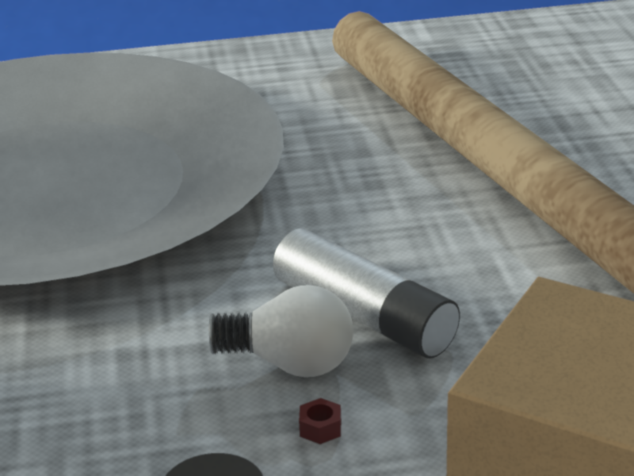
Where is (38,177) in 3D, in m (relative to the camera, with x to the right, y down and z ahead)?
(-0.117, -0.025, 0.550)

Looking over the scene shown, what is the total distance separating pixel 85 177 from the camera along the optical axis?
548 millimetres

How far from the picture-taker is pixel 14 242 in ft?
1.660

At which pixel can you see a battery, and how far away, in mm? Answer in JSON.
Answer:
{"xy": [370, 292], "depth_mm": 442}

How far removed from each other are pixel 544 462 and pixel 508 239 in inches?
7.78

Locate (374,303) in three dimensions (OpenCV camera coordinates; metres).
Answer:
(0.019, 0.022, 0.440)

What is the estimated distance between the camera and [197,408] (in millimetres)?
422

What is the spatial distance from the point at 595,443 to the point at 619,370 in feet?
0.086

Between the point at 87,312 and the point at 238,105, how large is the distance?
0.141 m

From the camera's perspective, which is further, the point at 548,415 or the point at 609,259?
the point at 609,259

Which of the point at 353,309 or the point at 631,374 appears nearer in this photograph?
the point at 631,374

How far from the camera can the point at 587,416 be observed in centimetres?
30.6

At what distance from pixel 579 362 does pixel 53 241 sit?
24.8cm

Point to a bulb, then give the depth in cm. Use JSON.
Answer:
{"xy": [289, 332], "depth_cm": 41.6}

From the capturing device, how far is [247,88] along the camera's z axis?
58.1 cm

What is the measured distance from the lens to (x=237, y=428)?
0.412 meters

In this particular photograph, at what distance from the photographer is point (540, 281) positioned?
35.5cm

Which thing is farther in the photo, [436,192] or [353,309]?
[436,192]

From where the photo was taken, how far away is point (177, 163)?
0.555m
